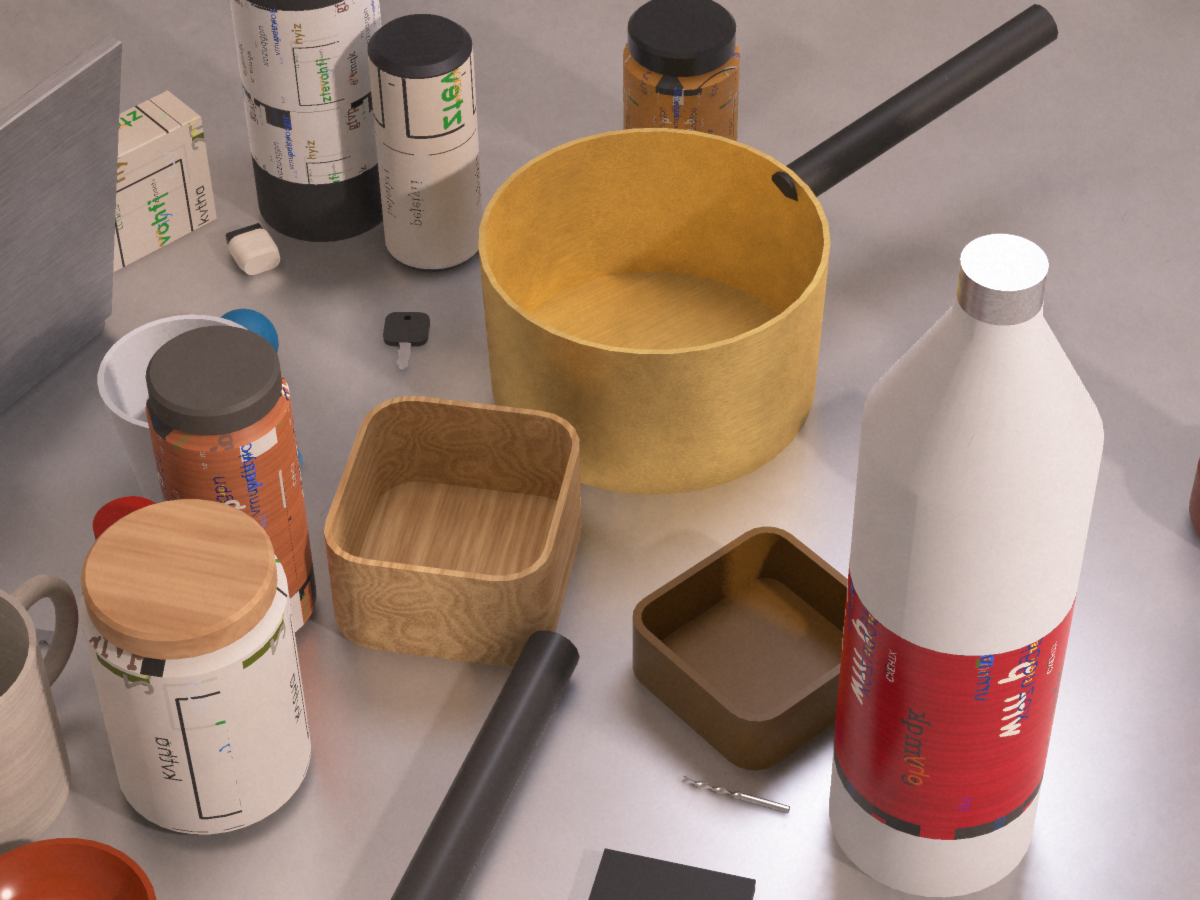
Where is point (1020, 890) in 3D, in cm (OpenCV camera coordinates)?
(17.6, 18.5, 105.0)

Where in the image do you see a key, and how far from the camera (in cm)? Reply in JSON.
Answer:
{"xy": [406, 333], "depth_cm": 129.8}

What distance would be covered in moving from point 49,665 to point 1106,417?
529 millimetres

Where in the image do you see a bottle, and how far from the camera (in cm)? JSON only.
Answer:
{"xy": [962, 584], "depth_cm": 91.3}

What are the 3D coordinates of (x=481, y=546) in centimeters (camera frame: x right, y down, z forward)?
(-5.6, 4.6, 119.0)

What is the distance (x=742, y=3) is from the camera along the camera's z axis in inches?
59.48

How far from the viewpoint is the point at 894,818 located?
1020 millimetres

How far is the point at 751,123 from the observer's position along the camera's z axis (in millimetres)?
1427

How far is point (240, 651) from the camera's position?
1.002 metres

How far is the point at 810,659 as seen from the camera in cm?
113.8

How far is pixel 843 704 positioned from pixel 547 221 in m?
0.368

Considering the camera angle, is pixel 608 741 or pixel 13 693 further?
pixel 608 741

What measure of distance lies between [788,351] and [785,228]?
0.332 ft

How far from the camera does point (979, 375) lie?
2.860 feet

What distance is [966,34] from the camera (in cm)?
148.6

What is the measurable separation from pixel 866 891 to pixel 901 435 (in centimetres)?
24.7

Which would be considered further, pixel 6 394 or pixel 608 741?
pixel 6 394

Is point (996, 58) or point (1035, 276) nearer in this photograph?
point (1035, 276)

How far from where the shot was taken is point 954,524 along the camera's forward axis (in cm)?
89.2
